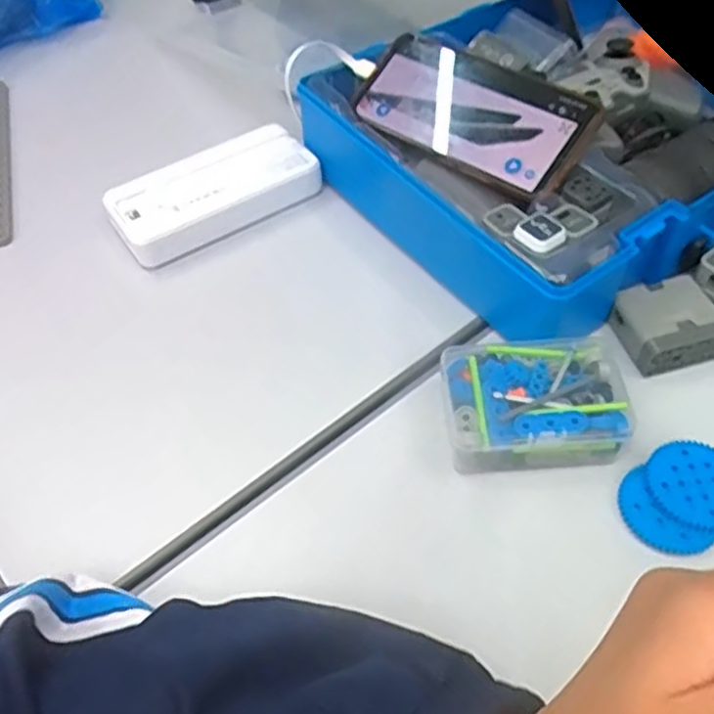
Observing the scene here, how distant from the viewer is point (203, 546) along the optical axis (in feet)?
1.23

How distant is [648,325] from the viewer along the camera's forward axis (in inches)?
16.64

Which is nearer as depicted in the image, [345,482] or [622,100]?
[345,482]

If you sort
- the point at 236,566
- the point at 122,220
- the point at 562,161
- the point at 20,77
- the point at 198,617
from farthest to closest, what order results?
the point at 20,77 → the point at 122,220 → the point at 562,161 → the point at 236,566 → the point at 198,617

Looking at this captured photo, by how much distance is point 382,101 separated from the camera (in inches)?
19.43

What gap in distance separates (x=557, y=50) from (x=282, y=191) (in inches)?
9.32

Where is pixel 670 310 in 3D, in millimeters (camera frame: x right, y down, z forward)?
(185, -27, 427)

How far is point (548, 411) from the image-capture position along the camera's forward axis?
0.38 m

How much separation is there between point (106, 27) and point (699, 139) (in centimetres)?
55.3

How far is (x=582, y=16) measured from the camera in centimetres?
62.0

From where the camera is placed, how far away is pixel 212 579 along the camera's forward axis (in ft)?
1.21

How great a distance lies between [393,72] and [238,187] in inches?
5.29

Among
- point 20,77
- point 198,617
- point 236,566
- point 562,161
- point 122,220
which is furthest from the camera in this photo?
point 20,77

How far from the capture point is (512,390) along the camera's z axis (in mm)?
385

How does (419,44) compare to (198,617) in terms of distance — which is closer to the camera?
(198,617)

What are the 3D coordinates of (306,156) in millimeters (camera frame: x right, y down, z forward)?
(-37, -146, 524)

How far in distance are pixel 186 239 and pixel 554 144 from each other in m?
0.25

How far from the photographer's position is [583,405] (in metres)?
0.38

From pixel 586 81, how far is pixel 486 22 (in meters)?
0.12

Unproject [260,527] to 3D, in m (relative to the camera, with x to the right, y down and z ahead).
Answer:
(-0.051, 0.091, 0.383)

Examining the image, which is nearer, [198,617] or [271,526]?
[198,617]

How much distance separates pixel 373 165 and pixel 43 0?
1.345 feet

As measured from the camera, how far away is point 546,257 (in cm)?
39.3
